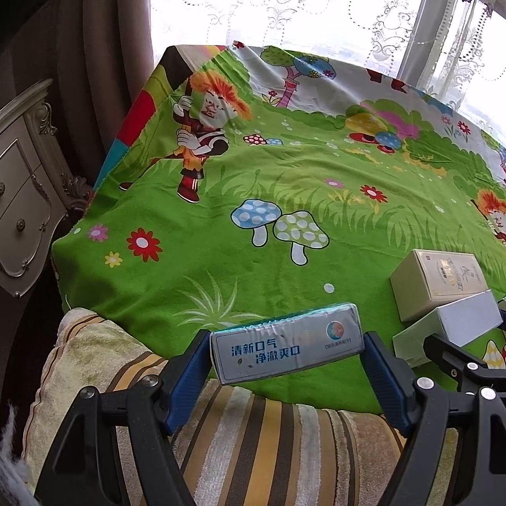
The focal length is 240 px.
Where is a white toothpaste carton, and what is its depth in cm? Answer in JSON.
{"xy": [291, 343], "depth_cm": 10.3}
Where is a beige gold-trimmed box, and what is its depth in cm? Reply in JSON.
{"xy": [427, 280], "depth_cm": 17.7}
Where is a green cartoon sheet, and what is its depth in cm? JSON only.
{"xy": [272, 181], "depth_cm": 28.6}
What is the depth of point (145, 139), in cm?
22.8
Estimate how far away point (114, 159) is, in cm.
20.0
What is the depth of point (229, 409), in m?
0.115
